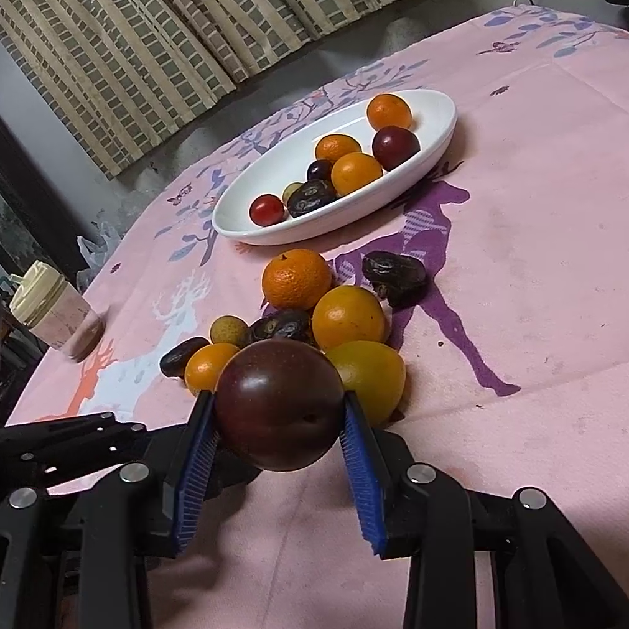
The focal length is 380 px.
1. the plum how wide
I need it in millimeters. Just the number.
40
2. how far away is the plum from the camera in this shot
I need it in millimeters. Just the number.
103
